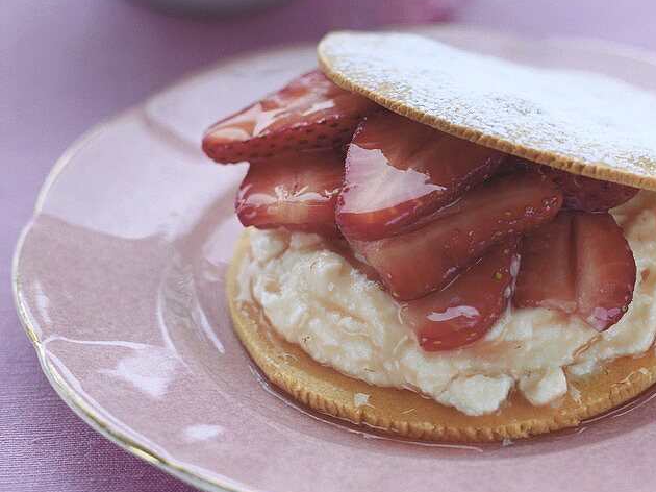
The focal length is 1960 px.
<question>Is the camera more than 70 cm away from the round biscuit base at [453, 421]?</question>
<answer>no</answer>
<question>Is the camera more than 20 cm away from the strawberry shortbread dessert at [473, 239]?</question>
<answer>yes</answer>
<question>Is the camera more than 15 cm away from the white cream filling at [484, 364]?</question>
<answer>yes</answer>
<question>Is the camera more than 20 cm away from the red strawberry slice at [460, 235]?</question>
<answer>yes</answer>
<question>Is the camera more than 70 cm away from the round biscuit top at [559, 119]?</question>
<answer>no</answer>
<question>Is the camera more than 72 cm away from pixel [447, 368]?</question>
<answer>no</answer>
